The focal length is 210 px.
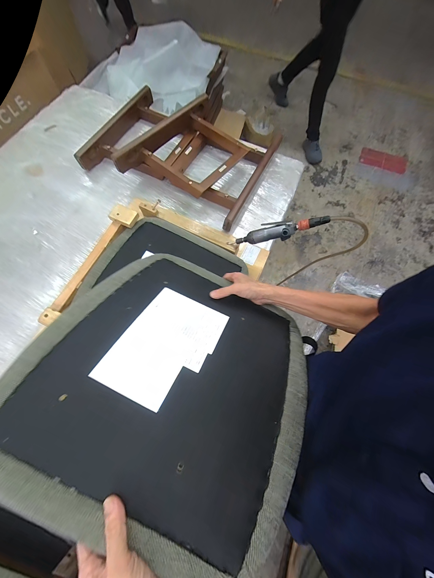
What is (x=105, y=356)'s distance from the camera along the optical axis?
1.178ft

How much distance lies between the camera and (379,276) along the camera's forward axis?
162.1cm

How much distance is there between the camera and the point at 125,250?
664 millimetres

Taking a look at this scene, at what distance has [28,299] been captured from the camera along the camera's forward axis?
665 millimetres

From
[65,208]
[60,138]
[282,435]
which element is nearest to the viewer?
[282,435]

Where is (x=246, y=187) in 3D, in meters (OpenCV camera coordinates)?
(0.102, -0.356, 0.753)

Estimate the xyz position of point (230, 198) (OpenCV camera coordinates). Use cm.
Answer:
(5.0, -32.7, 77.2)

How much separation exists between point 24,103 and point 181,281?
1.472 meters

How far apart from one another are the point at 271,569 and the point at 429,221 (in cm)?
262.4

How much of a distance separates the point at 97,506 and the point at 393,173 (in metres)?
2.920

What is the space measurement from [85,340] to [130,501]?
9.33 inches

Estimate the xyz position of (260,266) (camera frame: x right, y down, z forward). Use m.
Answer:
(0.147, -0.075, 0.720)

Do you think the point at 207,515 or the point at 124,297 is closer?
the point at 207,515

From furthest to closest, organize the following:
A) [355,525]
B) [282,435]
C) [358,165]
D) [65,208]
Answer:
[358,165]
[65,208]
[282,435]
[355,525]

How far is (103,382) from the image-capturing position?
32.8 cm

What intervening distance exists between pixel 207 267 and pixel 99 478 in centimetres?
53.3

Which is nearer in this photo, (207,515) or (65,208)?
(207,515)

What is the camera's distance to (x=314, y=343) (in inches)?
19.57

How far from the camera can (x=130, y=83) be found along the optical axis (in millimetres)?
1193

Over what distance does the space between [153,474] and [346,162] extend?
2641 mm

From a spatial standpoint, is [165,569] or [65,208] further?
[65,208]

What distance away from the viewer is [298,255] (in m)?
1.616

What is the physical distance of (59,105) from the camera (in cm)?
95.0
